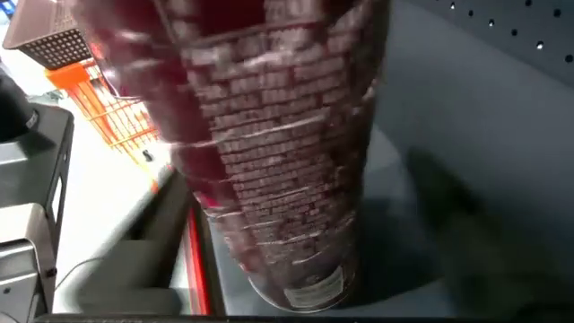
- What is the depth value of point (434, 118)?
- about 24.7 cm
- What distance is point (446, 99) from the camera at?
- about 26.0 cm
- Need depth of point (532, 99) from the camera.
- about 24.2 cm
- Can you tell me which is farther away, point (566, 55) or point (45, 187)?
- point (45, 187)
